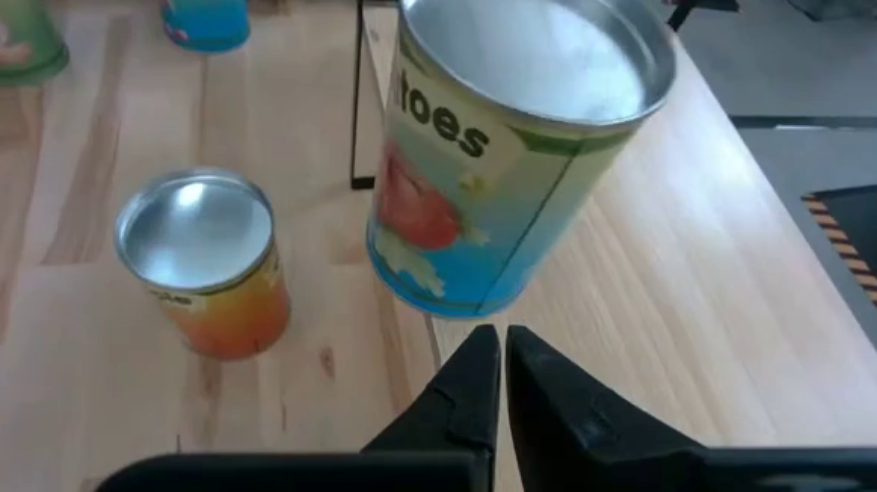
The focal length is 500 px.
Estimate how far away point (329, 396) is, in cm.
29.8
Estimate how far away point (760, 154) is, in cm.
181.3
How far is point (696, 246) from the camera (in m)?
0.227
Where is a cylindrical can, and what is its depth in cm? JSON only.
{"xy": [193, 225], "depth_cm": 23.0}
